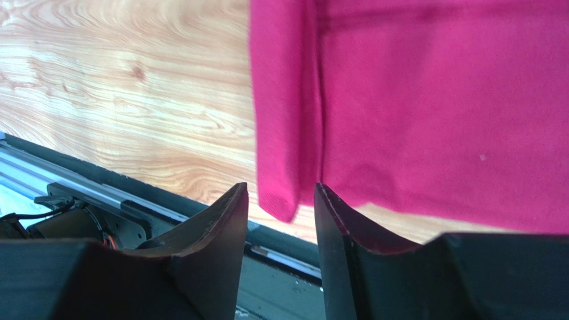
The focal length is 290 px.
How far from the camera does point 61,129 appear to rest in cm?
35.9

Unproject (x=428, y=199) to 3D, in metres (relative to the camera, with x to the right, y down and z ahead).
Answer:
(0.091, 0.025, 0.177)

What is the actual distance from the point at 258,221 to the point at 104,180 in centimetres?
23.2

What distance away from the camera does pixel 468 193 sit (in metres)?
0.165

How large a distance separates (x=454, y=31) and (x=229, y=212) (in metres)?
0.144

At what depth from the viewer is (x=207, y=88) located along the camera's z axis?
23.6 cm

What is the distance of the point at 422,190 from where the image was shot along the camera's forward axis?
0.580ft

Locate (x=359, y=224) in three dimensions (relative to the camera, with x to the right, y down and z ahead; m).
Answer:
(0.025, 0.021, 0.091)

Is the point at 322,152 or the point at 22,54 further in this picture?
the point at 22,54

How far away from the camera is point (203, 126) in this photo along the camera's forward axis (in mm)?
250

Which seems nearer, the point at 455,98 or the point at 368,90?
the point at 455,98

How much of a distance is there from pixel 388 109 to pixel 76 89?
0.334m

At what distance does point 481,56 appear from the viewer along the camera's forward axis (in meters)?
0.144

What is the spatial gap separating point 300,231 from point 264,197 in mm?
42

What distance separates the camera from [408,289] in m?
0.045

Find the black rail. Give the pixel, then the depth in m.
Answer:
(166, 206), 0.314 m

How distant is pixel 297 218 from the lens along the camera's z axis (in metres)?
0.232

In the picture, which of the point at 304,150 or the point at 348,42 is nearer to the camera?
the point at 348,42
